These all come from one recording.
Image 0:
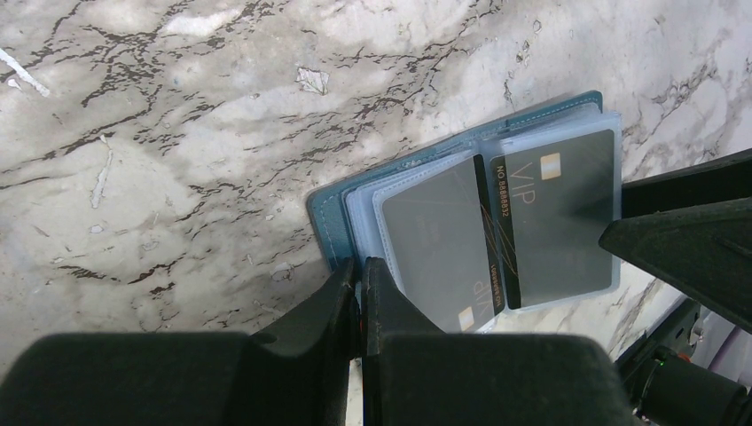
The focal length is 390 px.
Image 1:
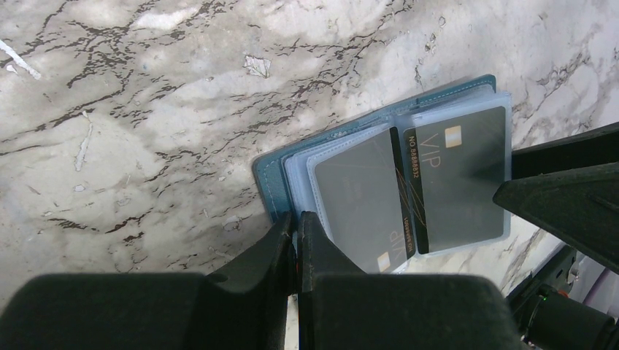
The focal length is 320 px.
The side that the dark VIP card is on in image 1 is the right.
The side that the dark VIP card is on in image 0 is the right.
